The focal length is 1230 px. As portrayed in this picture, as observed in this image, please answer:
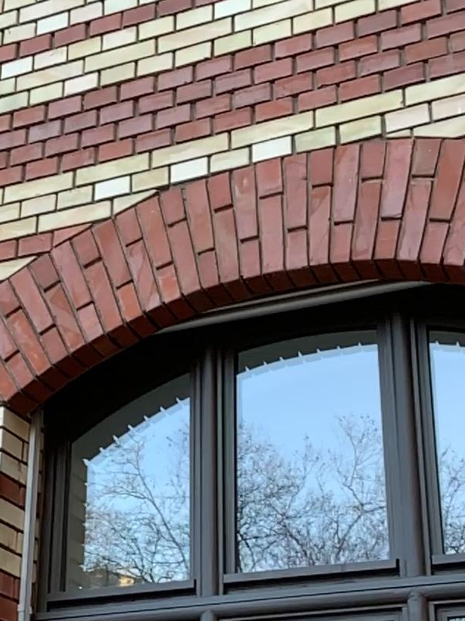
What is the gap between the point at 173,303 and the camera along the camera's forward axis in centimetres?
355

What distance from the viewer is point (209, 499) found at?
354 cm

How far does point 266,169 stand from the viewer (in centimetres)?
362

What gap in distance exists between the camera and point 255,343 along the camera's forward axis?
3.74 m

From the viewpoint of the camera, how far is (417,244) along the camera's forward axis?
11.0 ft

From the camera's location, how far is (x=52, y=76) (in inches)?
163

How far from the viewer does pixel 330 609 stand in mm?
3268
